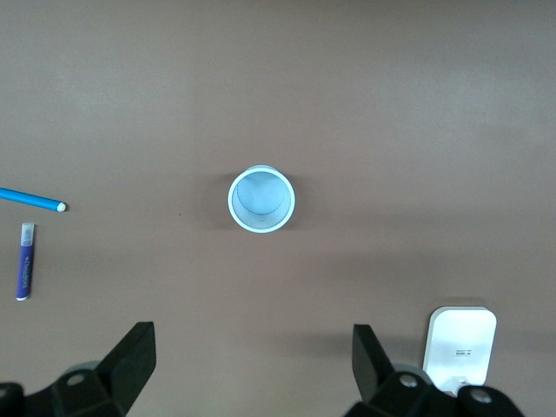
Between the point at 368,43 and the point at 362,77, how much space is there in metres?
0.05

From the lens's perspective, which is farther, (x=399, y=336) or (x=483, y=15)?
(x=399, y=336)

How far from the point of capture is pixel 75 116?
51.1 centimetres

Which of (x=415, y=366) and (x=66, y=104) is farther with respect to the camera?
(x=415, y=366)

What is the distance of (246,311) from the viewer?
1.942 ft

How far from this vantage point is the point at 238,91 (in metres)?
0.52

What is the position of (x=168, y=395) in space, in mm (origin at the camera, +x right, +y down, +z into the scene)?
(-206, 344, 617)

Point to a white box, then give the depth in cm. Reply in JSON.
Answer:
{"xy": [460, 347], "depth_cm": 61.2}

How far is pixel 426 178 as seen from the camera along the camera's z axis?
1.844 ft

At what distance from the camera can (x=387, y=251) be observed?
58.4 centimetres

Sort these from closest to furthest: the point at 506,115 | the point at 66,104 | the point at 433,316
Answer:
the point at 66,104 < the point at 506,115 < the point at 433,316

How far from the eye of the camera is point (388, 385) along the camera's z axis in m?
0.10

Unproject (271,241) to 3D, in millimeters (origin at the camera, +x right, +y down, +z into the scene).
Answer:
(-14, 53, 569)

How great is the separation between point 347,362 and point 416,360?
0.13 m

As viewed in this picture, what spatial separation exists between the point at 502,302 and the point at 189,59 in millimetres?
688

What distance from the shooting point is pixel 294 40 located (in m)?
0.51

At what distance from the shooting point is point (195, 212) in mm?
552

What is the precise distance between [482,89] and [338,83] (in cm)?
23.7
